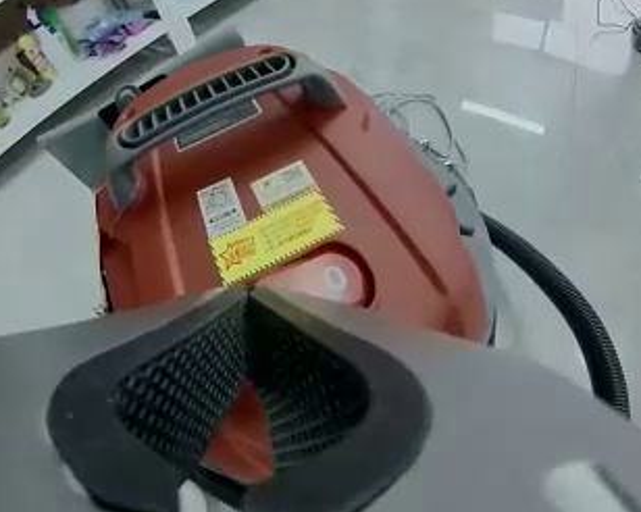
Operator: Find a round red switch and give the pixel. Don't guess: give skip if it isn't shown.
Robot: column 331, row 284
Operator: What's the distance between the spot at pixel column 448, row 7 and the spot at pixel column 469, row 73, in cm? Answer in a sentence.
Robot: The distance separating the spot at pixel column 448, row 7 and the spot at pixel column 469, row 73 is roughly 41.2 cm.
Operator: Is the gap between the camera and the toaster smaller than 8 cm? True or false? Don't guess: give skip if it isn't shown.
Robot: skip
